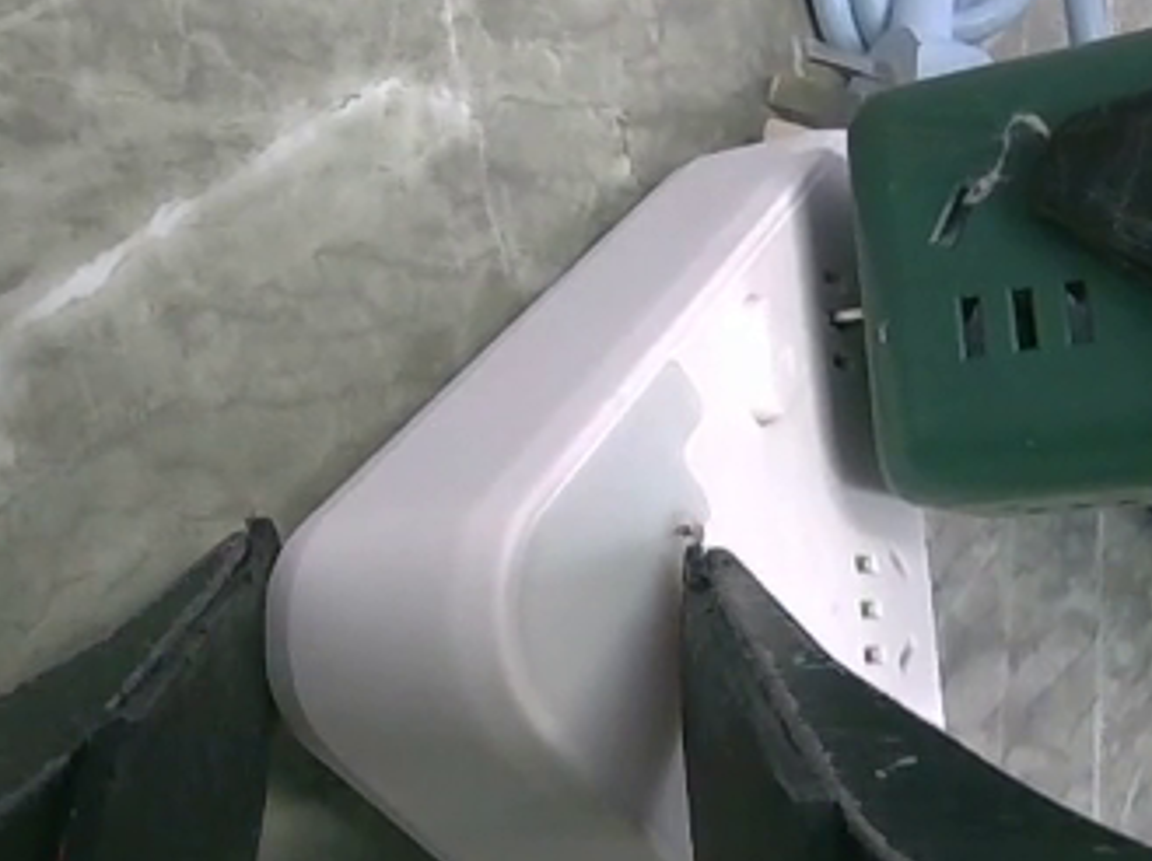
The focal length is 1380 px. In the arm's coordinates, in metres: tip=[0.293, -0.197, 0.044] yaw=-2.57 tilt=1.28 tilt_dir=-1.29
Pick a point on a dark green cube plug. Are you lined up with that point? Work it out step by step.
Dark green cube plug: pixel (1041, 379)
Spot straight below the gripper: (487, 570)
Offset right in the image ~ 0.052 m
Offset up in the image ~ 0.026 m
Image right, in the arm's axes = (cos(yaw), sin(yaw)) = (cos(-2.57), sin(-2.57)) = (-0.841, -0.541)
Image up, in the arm's axes = (-sin(yaw), cos(yaw)) = (0.541, -0.841)
Move = offset right * image right + offset up * image up = 0.052 * (-0.841, -0.541) + 0.026 * (0.541, -0.841) = (-0.030, -0.050) m
Goal = tip + move = (0.293, -0.197) + (-0.030, -0.050) = (0.263, -0.247) m
Length of the move = sqrt((-0.030)**2 + (-0.050)**2) = 0.058 m
Lined up (within 0.02 m)? 0.058 >= 0.02, so no
